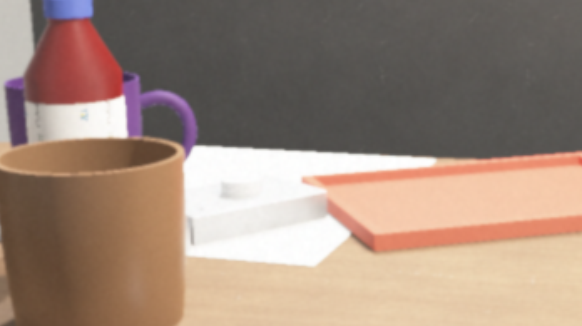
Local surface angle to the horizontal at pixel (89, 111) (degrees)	90°
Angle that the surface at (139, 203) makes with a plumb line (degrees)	1°
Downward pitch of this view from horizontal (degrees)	12°
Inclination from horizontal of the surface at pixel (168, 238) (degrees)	87°
